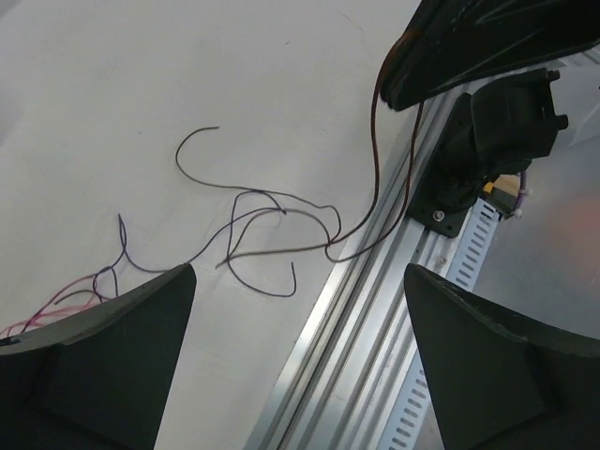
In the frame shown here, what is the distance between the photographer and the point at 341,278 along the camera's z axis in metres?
0.424

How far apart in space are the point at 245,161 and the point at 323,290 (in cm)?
17.2

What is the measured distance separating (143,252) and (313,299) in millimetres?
188

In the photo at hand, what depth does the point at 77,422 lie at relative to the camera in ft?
0.247

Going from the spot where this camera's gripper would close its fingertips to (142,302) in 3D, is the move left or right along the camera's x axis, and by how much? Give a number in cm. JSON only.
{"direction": "left", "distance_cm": 4.0}

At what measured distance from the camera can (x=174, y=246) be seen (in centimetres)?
39.4

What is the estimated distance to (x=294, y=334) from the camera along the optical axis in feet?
1.322

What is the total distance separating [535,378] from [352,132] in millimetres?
423

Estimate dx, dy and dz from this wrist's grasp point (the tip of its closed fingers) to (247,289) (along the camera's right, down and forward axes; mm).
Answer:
(-43, 41, 252)

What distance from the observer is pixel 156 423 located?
0.371ft

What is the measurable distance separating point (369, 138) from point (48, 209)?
1.210 ft

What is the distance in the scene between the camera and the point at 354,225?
0.437 m

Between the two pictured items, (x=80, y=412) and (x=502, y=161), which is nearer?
(x=80, y=412)

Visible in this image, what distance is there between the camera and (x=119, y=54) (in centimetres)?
42.0

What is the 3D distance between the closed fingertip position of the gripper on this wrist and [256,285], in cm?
25.9

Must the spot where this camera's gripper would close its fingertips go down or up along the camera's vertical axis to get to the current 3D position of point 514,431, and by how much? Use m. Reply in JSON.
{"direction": "down", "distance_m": 0.022}

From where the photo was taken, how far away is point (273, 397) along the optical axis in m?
0.388

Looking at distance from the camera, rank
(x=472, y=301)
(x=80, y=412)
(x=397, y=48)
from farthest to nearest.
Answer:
(x=397, y=48)
(x=472, y=301)
(x=80, y=412)

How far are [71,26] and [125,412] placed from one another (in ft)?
1.551

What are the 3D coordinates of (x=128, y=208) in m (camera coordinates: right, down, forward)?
(-0.169, -0.029, 0.391)

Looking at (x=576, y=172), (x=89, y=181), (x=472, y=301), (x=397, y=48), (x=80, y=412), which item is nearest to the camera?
(x=80, y=412)

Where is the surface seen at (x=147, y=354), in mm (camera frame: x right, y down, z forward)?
(-40, 34, 106)

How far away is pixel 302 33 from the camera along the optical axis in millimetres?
468

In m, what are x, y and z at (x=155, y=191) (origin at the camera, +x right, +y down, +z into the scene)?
(-0.144, -0.048, 0.400)

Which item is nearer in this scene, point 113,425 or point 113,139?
point 113,425

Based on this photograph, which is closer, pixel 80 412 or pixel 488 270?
pixel 80 412

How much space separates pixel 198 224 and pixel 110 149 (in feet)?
0.408
